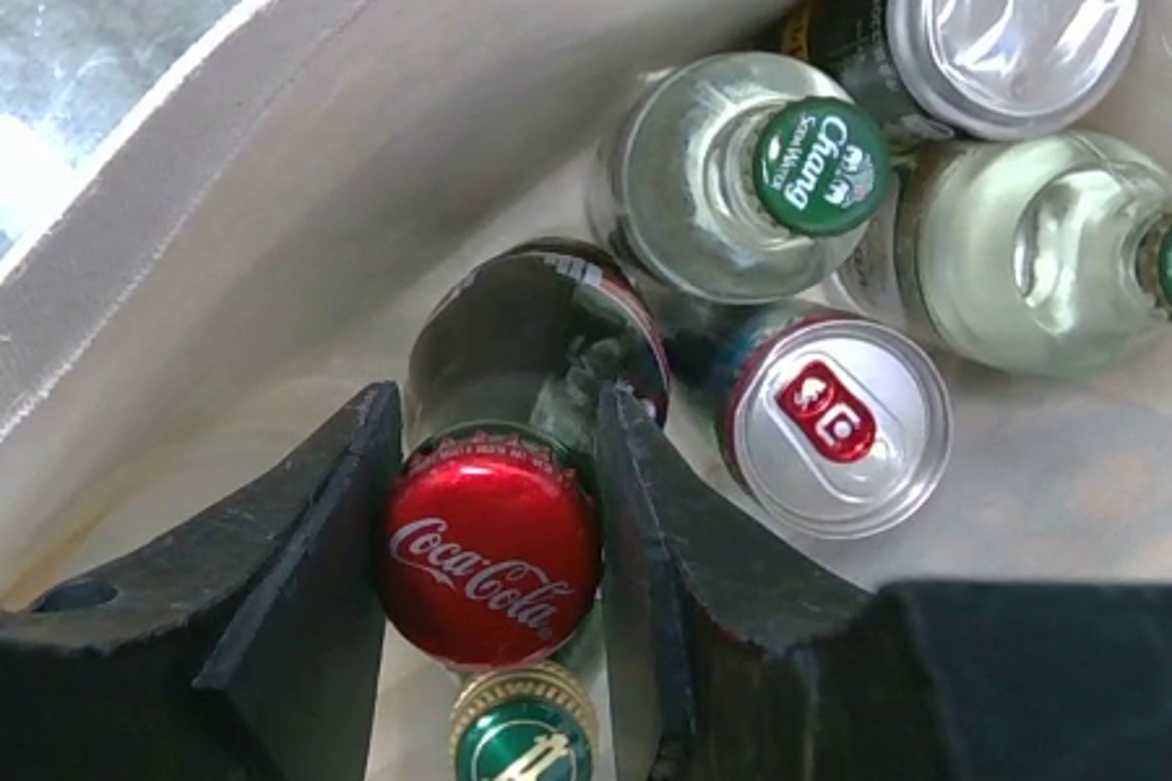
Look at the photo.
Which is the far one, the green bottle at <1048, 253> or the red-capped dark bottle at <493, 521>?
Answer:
The green bottle.
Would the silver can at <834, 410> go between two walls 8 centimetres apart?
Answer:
yes
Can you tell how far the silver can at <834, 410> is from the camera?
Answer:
23.5 centimetres from the camera.
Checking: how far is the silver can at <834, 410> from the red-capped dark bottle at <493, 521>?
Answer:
About 14.0 centimetres, straight-line.
